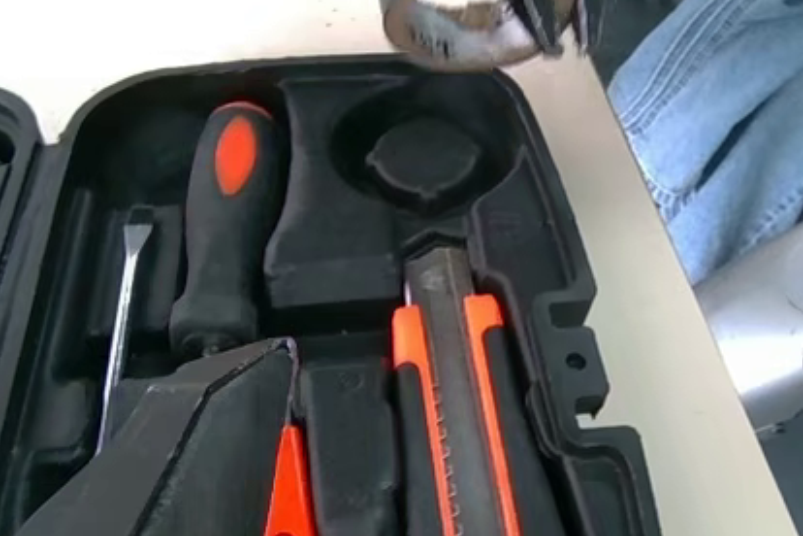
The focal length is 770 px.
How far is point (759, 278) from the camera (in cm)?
42.0
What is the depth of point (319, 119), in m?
0.233
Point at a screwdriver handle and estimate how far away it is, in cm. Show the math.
Position in the image: (235, 187)
Edges: (184, 224), (269, 237)
Size in pixels = sqrt((269 - 184)**2 + (237 - 224)**2) = 86 px
Real size ~ 2.3 cm
Depth = focal length * real size / size in pixels = 770 * 2.3 / 86 = 20.6 cm
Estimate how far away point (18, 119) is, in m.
0.225
